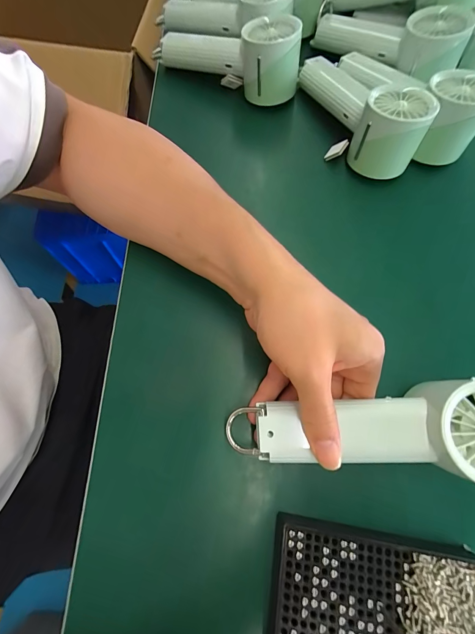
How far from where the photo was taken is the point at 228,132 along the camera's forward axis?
1.267 ft

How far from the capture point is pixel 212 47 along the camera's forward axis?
340 mm

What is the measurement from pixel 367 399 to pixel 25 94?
35.3 cm

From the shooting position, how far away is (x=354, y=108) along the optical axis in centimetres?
30.8

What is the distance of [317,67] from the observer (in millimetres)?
342

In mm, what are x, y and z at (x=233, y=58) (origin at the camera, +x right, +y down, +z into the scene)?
(-5, -292, 326)

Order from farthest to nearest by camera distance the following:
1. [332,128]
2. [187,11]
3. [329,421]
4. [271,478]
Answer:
[187,11], [332,128], [271,478], [329,421]

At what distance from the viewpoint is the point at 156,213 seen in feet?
0.740

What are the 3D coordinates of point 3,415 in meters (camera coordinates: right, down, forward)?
(-0.226, 0.094, 0.273)

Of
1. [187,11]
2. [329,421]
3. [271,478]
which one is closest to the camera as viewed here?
[329,421]

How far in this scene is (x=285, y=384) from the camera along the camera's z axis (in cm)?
23.8

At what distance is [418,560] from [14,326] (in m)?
0.380

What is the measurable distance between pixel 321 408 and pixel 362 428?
1.56 inches

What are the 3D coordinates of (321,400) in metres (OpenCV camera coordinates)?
(0.051, 0.051, 0.183)

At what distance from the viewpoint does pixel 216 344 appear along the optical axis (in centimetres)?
33.5

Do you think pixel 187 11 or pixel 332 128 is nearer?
pixel 332 128

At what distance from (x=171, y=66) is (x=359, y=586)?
563 millimetres

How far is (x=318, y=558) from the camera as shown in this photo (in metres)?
0.203

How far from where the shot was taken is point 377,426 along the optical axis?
0.198m

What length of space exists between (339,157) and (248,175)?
13.6cm

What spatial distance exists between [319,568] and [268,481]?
0.195ft

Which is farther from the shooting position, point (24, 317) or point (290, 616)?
point (24, 317)

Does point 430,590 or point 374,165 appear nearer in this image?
point 430,590
